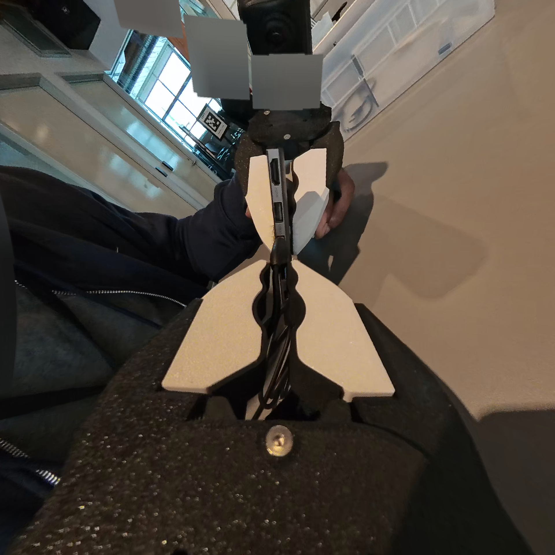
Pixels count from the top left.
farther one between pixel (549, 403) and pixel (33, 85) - pixel (33, 85)
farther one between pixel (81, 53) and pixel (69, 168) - pixel (81, 53)
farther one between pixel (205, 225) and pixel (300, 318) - pixel (205, 225)
